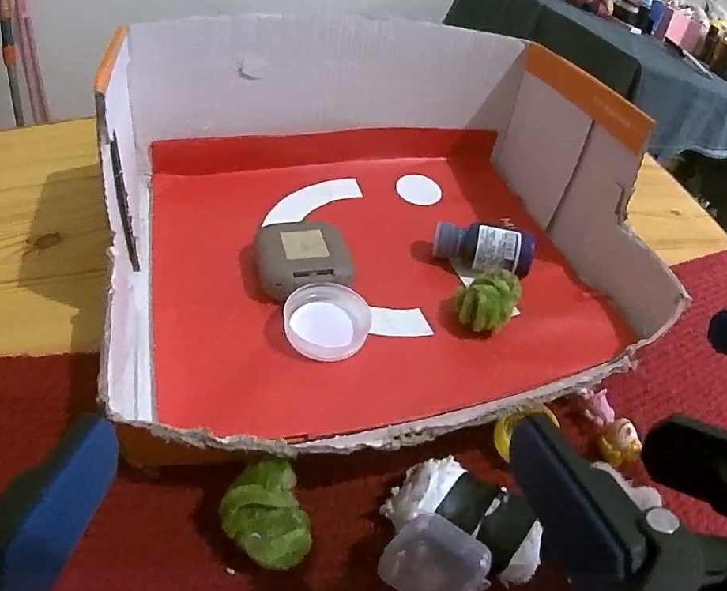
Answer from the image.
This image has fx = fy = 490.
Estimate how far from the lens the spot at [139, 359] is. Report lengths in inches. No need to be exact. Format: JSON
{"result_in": 8}
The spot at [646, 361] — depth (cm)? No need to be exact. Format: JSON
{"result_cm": 26}
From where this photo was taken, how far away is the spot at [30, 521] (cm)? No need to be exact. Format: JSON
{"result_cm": 6}
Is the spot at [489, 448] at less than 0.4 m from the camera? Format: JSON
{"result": true}
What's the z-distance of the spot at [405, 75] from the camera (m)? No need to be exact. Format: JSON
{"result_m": 0.31}
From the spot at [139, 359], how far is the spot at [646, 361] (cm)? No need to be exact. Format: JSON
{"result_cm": 28}
